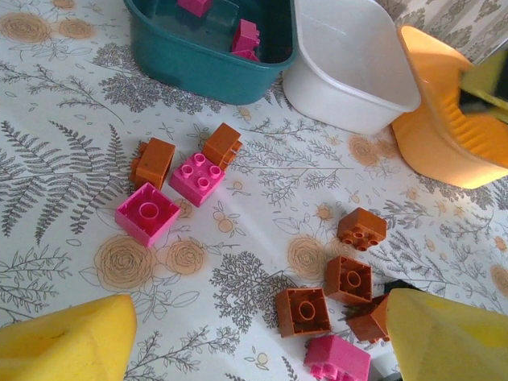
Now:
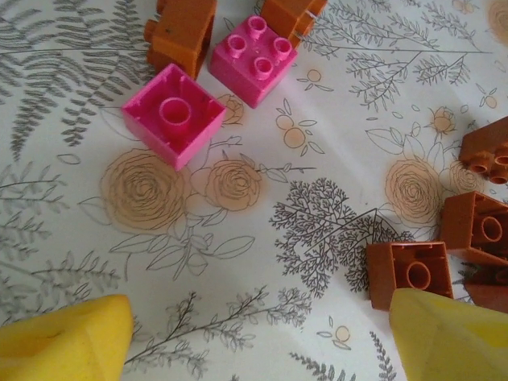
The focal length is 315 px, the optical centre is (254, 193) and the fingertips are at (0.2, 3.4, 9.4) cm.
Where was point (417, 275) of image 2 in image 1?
[306, 310]
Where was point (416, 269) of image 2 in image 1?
[305, 306]
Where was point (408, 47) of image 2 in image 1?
[299, 166]
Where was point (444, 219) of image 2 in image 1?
[327, 275]
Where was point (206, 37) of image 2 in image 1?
[168, 166]
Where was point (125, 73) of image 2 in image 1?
[113, 187]
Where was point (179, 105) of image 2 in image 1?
[151, 206]
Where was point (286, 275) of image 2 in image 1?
[221, 317]
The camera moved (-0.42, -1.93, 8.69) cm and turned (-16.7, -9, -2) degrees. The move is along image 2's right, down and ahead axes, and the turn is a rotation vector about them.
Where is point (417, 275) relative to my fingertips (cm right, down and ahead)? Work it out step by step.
Same point in image 1: (306, 310)
Lens distortion: small
With the camera's turn undone = (306, 310) rotated by (16.7, 9, 2) degrees = (351, 218)
Shift in x = 351 - 417 = -66 px
Pixels from centre = 351 - 254 = 97 px
Depth = (focal length * move right - pixels from centre * move ahead) / shift = (315 * (-0.42) - 97 * 8.69) / (-66) = (-132.3 - 842.93) / (-66) = -975.23 / (-66) = 14.8 cm
Right of the camera = (x - centre x) * depth / focal length = (417 - 254) * 14.8 / 315 = 7.7 cm
Down from the camera = (y - centre y) * depth / focal length = (275 - 193) * 14.8 / 315 = 3.9 cm
From the fingertips = (right, down, depth) - fingertips = (7.7, 3.9, 14.8) - (0.2, 3.4, 9.4) = (7.5, 0.5, 5.4) cm
Between the fingers? no
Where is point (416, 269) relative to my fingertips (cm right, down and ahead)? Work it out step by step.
Same point in image 1: (305, 306)
Lens distortion: small
With the camera's turn undone = (305, 306) rotated by (16.7, 9, 2) degrees = (351, 214)
Shift in x = 351 - 416 = -65 px
Pixels from centre = 351 - 254 = 97 px
Depth = (focal length * move right - pixels from centre * move ahead) / shift = (315 * (-0.42) - 97 * 8.69) / (-65) = (-132.3 - 842.93) / (-65) = -975.23 / (-65) = 15.0 cm
Right of the camera = (x - centre x) * depth / focal length = (416 - 254) * 15.0 / 315 = 7.7 cm
Down from the camera = (y - centre y) * depth / focal length = (269 - 193) * 15.0 / 315 = 3.6 cm
From the fingertips = (right, down, depth) - fingertips = (7.7, 3.6, 15.0) - (0.2, 3.4, 9.4) = (7.5, 0.2, 5.6) cm
Between the fingers? no
